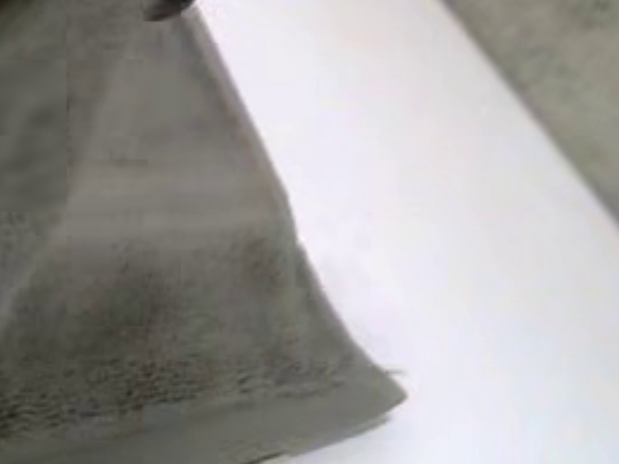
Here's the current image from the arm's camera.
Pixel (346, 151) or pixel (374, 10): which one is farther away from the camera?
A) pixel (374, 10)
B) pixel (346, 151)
A
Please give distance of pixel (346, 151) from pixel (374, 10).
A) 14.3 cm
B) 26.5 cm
A
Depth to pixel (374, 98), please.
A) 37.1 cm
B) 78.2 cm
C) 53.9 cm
C
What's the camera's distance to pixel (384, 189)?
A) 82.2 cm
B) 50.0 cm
B
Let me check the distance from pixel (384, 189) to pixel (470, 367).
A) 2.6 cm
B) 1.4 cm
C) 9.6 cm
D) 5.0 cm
C
